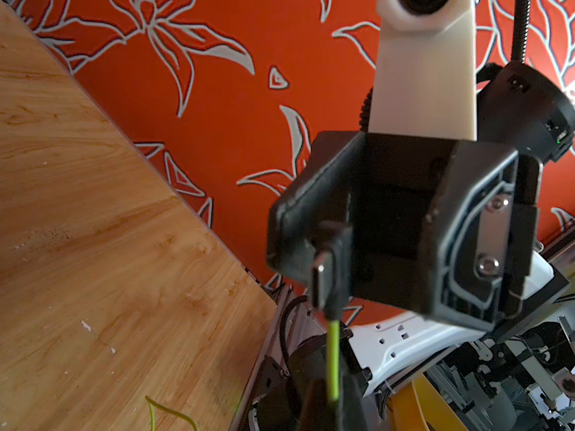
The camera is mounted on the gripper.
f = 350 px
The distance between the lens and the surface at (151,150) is 71.8 centimetres.
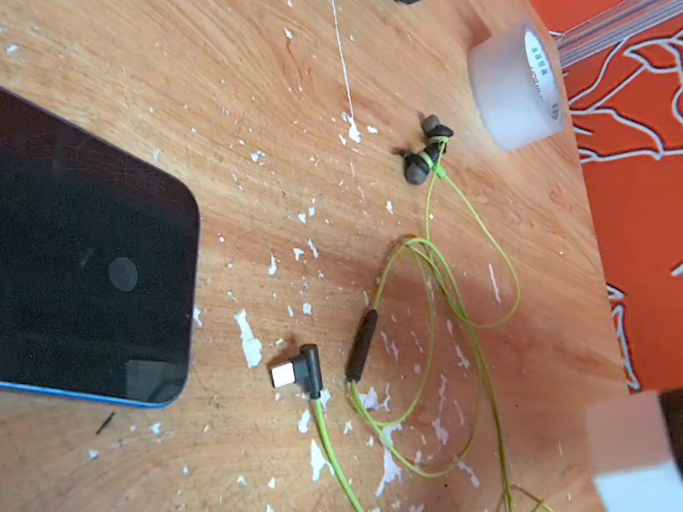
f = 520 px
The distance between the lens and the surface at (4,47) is 13.8 centimetres.
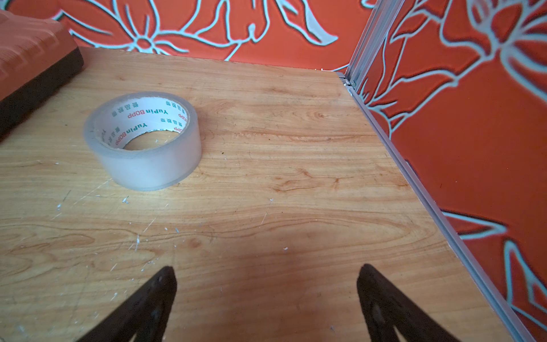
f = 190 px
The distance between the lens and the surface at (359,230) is 20.5 centimetres.
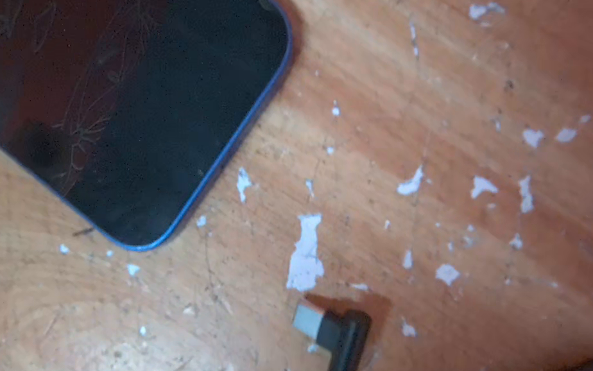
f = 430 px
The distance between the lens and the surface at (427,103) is 11.6 centimetres.
